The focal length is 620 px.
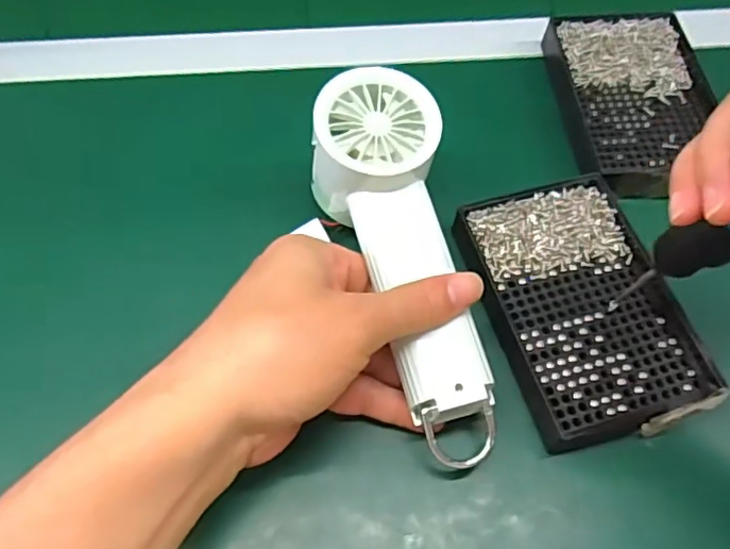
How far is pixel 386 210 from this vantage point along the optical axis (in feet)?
1.019

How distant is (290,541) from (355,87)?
21.9cm

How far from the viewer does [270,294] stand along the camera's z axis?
24.0cm

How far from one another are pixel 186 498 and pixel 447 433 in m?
0.126

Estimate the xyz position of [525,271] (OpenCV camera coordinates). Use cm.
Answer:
(8.6, -0.1, 33.3)

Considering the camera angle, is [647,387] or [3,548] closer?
[3,548]

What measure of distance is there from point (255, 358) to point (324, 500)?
0.096 meters

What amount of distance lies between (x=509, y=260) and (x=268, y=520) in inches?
7.01

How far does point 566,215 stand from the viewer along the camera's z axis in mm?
345

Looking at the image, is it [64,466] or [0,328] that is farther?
[0,328]

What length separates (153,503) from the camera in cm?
21.8

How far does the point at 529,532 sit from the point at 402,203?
0.166m

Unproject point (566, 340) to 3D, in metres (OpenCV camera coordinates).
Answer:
(0.102, 0.034, 0.314)

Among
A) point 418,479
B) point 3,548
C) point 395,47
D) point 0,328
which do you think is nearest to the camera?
point 3,548

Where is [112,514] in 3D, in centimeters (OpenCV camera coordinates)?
(-8.4, 8.0, 20.8)

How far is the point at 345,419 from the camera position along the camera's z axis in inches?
12.05

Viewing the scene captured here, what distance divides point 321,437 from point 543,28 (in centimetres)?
31.8

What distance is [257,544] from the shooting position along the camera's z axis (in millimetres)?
275

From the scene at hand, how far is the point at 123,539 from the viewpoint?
8.41 inches

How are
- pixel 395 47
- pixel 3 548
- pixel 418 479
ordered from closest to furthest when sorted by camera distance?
pixel 3 548 < pixel 418 479 < pixel 395 47

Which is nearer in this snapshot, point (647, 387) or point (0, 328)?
point (647, 387)

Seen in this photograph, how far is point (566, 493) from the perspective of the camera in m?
0.294

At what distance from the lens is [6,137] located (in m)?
0.418
